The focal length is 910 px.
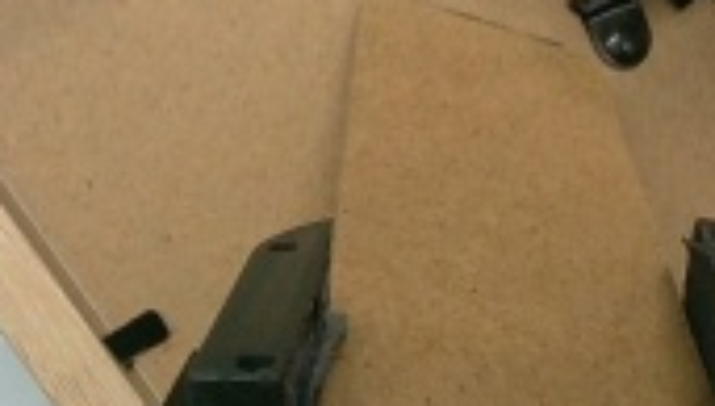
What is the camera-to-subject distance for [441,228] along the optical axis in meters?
0.090

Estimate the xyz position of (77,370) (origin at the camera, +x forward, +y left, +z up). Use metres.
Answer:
(0.102, 0.031, -0.019)

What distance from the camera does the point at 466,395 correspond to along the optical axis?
0.079m

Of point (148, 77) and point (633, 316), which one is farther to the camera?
point (148, 77)

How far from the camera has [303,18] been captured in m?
0.116

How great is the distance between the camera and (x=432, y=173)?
0.095 meters

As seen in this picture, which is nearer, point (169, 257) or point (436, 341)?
point (436, 341)

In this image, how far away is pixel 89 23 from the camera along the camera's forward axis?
4.36 inches

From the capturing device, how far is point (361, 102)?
10.1cm

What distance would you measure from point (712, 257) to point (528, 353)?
0.021 meters

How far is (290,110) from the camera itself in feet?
0.374

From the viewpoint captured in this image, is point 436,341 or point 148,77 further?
point 148,77

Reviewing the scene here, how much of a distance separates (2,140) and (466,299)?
0.057 meters

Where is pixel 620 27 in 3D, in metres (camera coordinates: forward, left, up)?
(0.127, -0.037, 0.025)

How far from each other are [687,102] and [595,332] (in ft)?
0.186

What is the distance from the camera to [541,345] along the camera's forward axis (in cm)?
8.4

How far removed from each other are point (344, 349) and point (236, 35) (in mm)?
50

